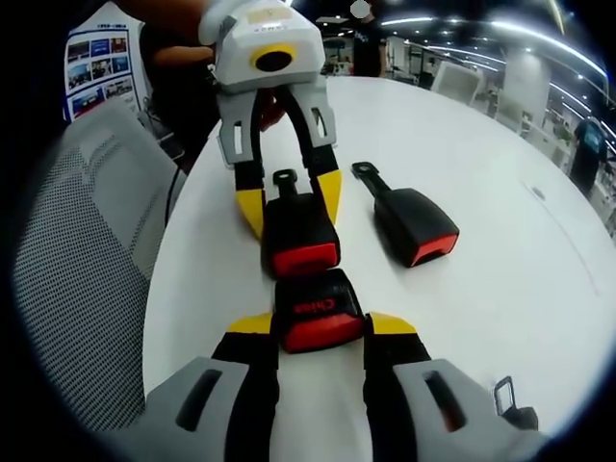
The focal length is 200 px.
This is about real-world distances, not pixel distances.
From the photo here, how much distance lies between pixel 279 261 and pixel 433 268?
125mm

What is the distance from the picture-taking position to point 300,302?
0.11 metres

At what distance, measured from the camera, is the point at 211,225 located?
195mm

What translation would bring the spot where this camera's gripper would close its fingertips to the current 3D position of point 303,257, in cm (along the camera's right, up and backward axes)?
(-1.1, 4.3, -1.0)

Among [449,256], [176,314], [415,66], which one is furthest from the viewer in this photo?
[415,66]

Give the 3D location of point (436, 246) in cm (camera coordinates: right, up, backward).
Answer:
(9.5, -1.4, -13.7)

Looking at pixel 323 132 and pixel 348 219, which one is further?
pixel 348 219

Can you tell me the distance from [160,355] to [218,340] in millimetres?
57

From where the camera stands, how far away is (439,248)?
0.14m

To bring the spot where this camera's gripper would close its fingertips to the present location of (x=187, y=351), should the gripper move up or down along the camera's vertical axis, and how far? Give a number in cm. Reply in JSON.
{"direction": "down", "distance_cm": 2.6}

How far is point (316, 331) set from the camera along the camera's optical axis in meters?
0.10

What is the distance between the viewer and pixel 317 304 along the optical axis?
0.367ft

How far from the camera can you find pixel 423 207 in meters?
0.16

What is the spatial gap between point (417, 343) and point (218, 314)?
0.426ft

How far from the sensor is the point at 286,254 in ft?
0.43

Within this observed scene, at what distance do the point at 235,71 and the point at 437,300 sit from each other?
22.1 cm

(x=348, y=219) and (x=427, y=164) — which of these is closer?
(x=348, y=219)

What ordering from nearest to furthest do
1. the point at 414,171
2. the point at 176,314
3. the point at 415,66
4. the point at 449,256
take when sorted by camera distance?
the point at 176,314, the point at 449,256, the point at 414,171, the point at 415,66

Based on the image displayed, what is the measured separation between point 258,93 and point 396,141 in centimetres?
29.1

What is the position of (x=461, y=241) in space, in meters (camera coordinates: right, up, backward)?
(0.149, -0.012, -0.167)

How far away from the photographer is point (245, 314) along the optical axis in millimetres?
129

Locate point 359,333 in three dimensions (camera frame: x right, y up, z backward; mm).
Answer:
(27, -62, -107)

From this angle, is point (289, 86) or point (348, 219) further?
point (348, 219)

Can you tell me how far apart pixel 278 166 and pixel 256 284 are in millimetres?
177

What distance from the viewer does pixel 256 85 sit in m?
0.12

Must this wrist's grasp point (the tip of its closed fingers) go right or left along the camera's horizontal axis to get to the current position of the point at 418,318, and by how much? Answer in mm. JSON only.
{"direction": "right", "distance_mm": 70}

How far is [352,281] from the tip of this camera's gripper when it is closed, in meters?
0.04
